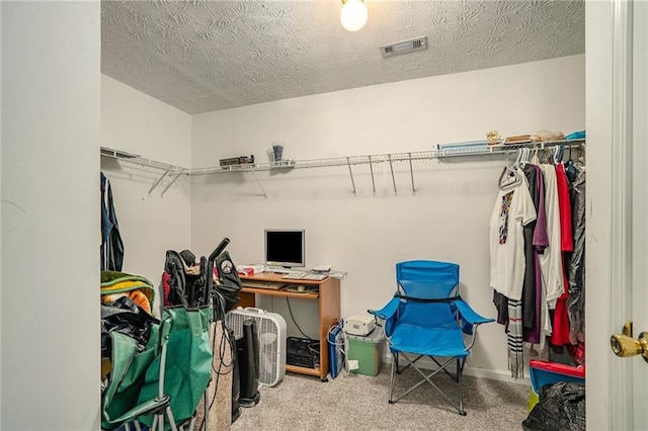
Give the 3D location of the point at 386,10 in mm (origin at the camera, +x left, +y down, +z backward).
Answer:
(-380, -1252, -1832)

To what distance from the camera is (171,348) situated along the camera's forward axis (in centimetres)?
126

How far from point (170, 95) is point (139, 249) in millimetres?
1551

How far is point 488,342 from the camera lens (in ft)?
8.20

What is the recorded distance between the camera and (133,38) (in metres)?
2.07

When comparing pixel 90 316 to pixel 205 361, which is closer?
pixel 90 316

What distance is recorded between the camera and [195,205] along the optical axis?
139 inches

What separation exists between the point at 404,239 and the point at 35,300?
2.51 m

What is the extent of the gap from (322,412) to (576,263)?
1958mm

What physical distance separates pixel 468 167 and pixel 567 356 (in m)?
1.62

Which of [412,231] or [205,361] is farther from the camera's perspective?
[412,231]

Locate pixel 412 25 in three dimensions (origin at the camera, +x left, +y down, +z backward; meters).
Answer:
(-0.58, -1.25, -1.97)

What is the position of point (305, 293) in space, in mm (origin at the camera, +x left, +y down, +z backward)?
(159, 665, -2541)

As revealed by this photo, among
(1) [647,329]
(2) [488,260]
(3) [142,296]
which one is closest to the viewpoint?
(1) [647,329]

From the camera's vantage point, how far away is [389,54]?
230 cm

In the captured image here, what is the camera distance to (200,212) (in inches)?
138

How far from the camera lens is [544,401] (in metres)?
1.66

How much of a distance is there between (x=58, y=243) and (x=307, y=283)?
2.03m

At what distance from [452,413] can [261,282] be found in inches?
69.1

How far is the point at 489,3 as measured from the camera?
1.77 metres

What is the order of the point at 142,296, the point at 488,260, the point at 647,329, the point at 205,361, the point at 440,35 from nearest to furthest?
the point at 647,329 → the point at 205,361 → the point at 142,296 → the point at 440,35 → the point at 488,260

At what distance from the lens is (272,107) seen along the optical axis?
318cm

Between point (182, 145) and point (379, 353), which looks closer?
point (379, 353)
